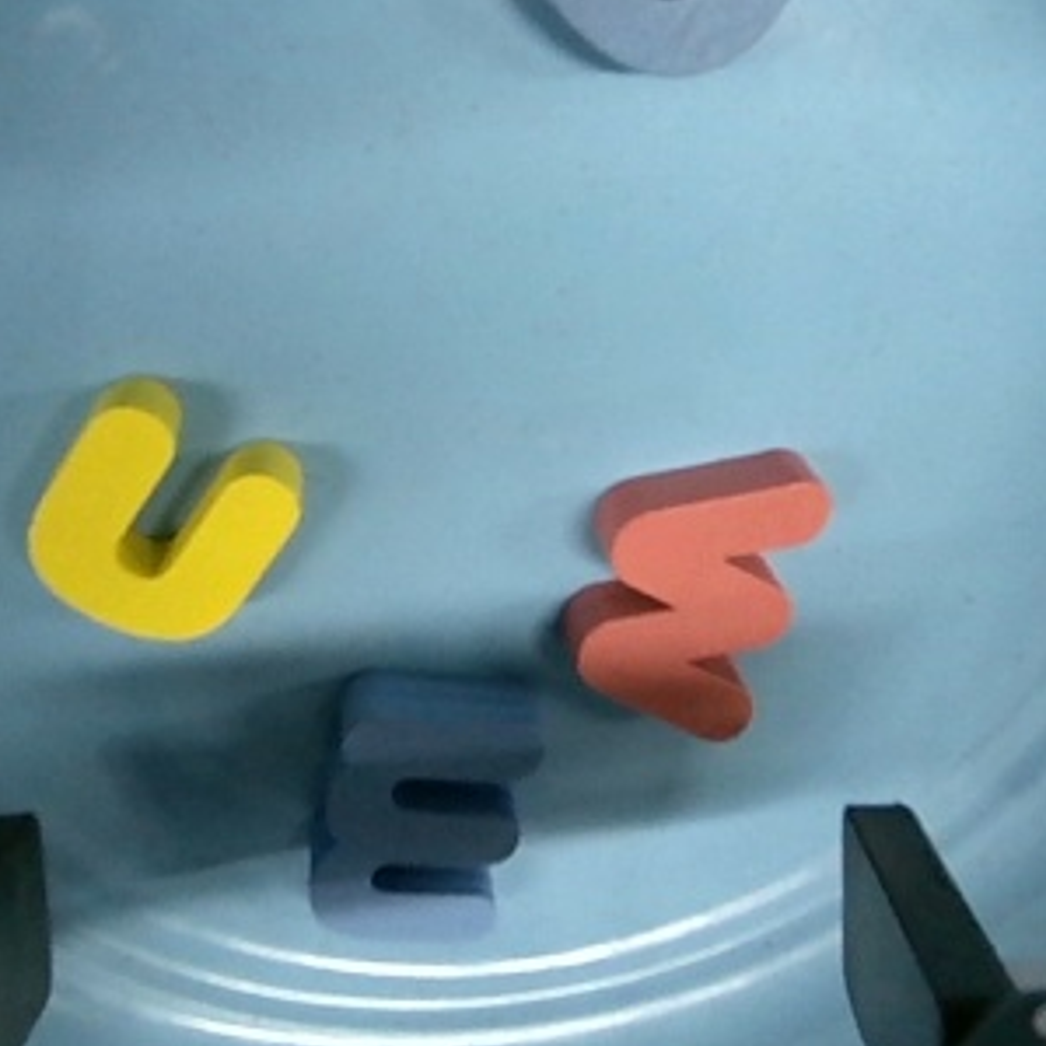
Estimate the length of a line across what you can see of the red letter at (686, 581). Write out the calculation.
Real size ≈ 3.2 cm
Edges: (638, 712), (732, 459)
Size in the image = √((732 - 638)² + (712 - 459)²) = 270 px
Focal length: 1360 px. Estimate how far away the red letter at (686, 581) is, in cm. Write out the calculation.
Depth = focal length × real size / size in the image = 1360 × 3.2 / 270 = 16.1 cm
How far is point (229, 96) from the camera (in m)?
0.129
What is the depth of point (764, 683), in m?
0.167
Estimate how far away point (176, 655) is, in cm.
15.1
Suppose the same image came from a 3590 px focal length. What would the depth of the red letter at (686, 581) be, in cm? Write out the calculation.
Depth = focal length × real size / size in the image = 3590 × 3.2 / 270 = 42.5 cm
